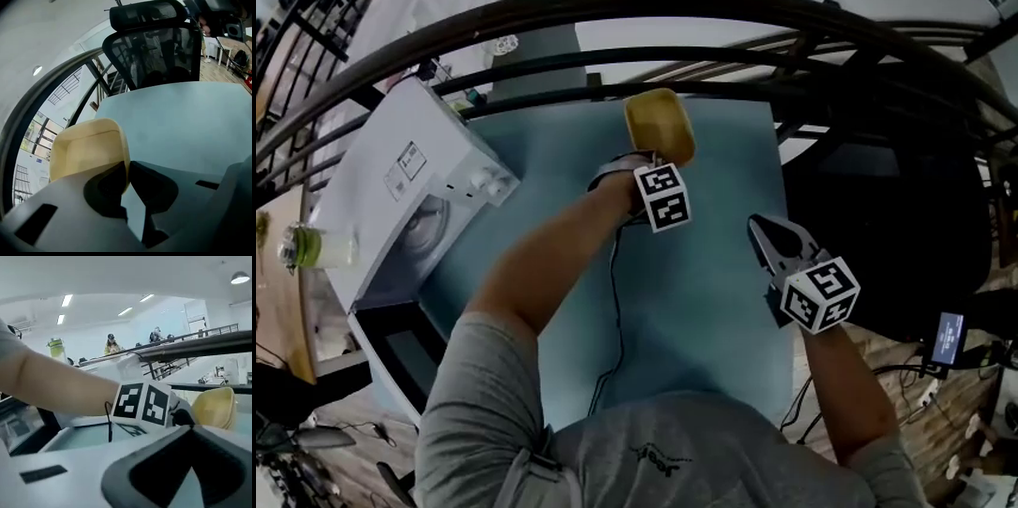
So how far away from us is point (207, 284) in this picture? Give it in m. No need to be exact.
roughly 3.5 meters
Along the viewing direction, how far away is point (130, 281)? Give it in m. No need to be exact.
roughly 2.5 meters
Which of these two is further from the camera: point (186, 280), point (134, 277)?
point (186, 280)
